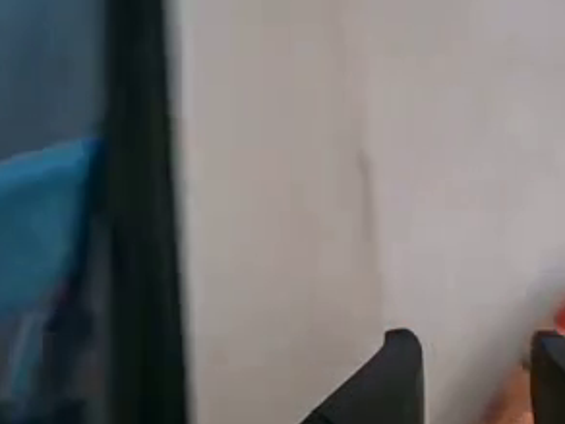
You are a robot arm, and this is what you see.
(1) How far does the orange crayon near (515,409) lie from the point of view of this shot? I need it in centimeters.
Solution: 12.1 cm
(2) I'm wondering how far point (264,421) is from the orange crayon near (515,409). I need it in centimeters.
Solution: 5.7 cm
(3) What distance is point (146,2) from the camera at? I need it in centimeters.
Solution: 18.0 cm
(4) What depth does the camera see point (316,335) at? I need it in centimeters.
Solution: 14.4 cm
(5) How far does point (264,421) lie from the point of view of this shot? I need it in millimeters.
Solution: 145 mm
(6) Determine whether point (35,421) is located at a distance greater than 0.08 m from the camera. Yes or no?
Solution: Yes
